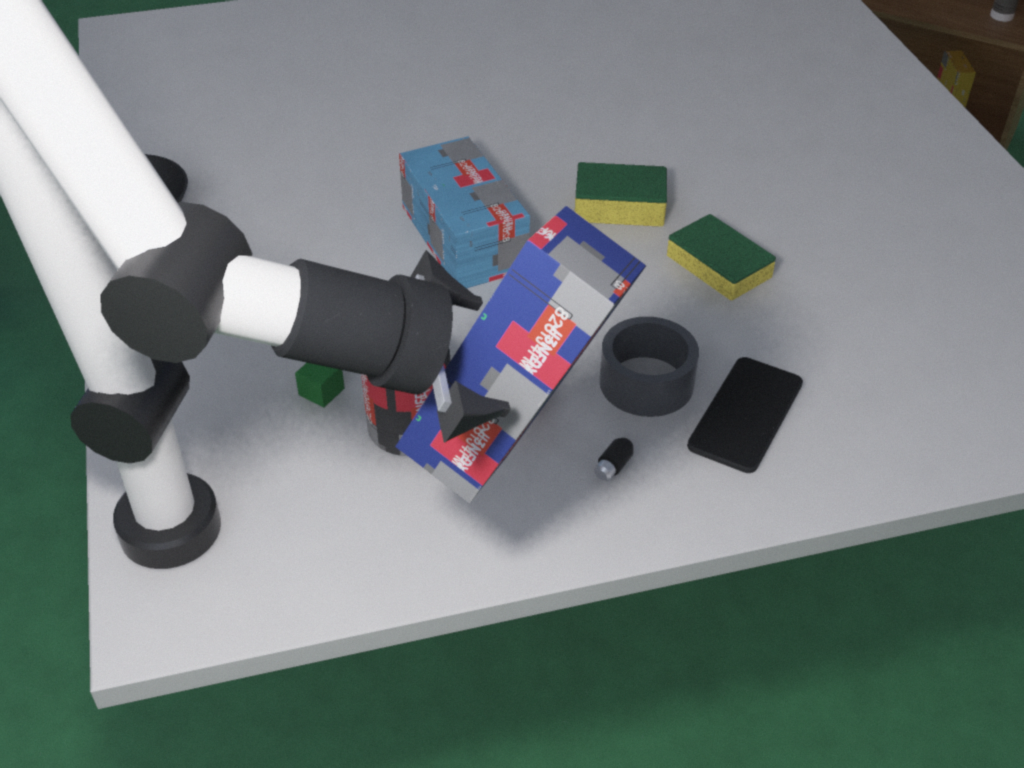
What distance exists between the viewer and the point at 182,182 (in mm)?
1449

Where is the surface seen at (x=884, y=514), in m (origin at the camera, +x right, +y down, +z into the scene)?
(0.343, 0.120, 1.132)

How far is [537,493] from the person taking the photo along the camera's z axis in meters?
1.148

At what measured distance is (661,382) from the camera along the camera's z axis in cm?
118.7

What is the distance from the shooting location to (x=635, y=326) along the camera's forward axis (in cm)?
124.8

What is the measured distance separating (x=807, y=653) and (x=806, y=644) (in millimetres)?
16

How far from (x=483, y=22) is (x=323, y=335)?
1.126 meters

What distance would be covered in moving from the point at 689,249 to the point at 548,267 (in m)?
0.599

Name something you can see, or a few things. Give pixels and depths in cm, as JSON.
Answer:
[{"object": "plug", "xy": [614, 458], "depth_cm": 114.9}, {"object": "box", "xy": [524, 345], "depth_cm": 82.8}]

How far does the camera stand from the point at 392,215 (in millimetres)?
1455

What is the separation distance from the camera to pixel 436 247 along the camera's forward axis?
1.381 m

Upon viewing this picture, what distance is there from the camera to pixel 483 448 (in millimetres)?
882

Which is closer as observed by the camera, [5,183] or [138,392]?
[5,183]

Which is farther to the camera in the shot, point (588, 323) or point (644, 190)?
point (644, 190)

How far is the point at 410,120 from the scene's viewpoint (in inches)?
63.07

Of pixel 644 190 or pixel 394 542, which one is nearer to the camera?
pixel 394 542

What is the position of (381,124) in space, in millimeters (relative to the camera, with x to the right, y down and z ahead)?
(-170, -337, 1595)

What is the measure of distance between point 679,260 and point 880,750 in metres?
0.782
